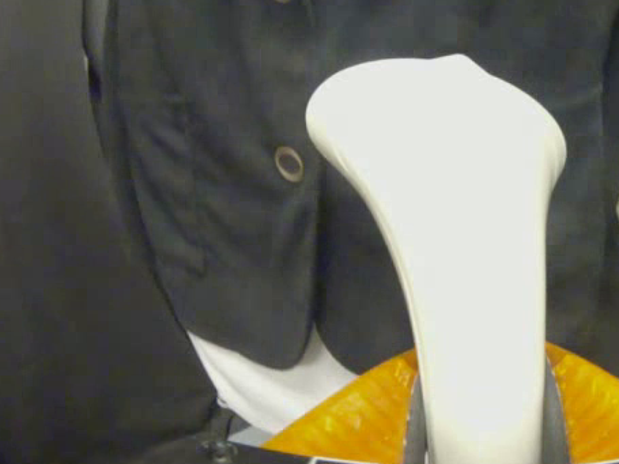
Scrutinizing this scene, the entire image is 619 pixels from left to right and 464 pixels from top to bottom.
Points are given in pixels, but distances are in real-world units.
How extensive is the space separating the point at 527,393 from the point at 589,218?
0.20 metres

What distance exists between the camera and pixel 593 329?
280 mm

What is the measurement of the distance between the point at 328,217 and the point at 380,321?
94 mm

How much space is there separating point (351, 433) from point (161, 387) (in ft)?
4.63

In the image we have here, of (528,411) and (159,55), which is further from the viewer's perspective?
(159,55)

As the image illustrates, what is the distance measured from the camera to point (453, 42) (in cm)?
22.0

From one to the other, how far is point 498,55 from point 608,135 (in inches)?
4.07

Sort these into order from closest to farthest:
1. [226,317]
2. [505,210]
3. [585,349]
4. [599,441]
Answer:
[599,441]
[505,210]
[585,349]
[226,317]

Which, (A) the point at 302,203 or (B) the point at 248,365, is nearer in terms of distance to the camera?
(A) the point at 302,203

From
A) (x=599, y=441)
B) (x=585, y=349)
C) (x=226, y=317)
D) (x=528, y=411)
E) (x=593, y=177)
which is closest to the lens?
(x=599, y=441)

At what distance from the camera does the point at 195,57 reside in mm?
294

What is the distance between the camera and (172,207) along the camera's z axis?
359 millimetres

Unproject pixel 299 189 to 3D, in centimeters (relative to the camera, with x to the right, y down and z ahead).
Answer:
(-0.7, -3.1, 28.6)

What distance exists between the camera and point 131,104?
33.2 centimetres

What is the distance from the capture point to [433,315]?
0.12 metres

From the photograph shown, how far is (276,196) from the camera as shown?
0.30 meters

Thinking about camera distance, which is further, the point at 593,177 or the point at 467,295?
the point at 593,177

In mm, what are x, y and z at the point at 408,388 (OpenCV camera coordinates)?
(24, 52, 118)

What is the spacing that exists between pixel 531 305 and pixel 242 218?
244mm

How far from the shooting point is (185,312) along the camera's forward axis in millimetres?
399

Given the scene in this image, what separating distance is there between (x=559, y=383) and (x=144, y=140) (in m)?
0.34

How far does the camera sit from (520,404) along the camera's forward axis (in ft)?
0.32

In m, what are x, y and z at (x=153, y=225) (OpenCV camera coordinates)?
(-0.145, -0.002, 0.379)
